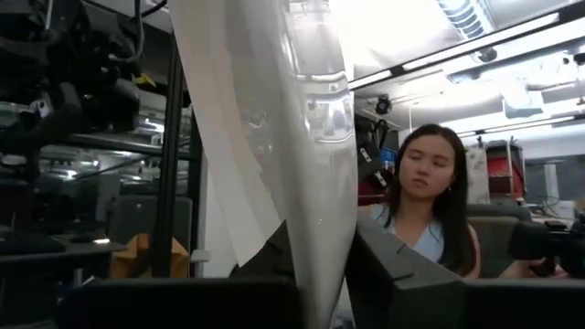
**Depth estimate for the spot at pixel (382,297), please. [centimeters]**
Roughly 6.5 centimeters.

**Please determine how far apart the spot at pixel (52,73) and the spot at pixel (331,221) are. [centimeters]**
35.8 centimeters or so.

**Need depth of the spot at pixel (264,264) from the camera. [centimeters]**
I'd estimate 6.3 centimeters.

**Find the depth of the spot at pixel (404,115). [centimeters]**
Somewhere near 368.9 centimeters.

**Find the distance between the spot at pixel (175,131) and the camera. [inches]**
Roughly 28.3 inches from the viewpoint.

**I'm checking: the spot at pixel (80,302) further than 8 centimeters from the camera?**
no

